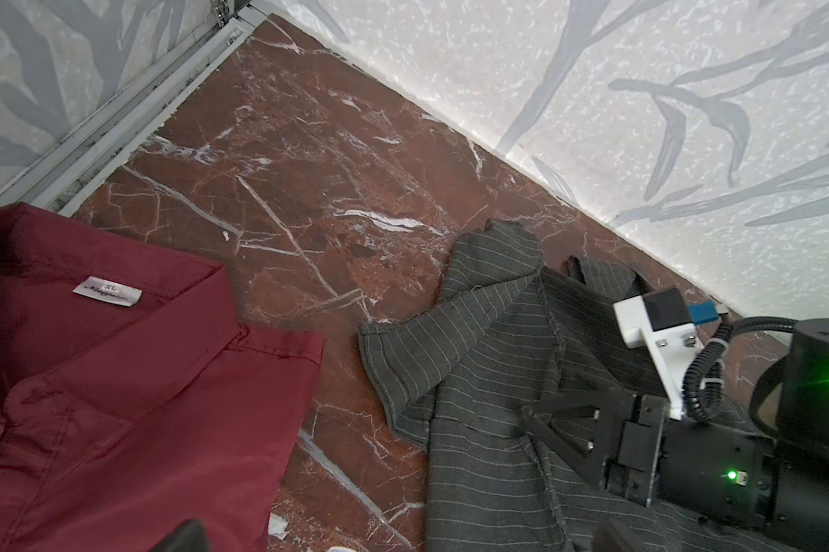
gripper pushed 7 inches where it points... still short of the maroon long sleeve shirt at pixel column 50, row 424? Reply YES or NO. NO
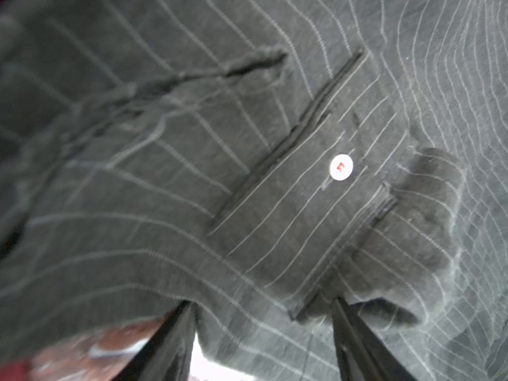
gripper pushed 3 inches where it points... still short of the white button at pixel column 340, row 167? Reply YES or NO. NO
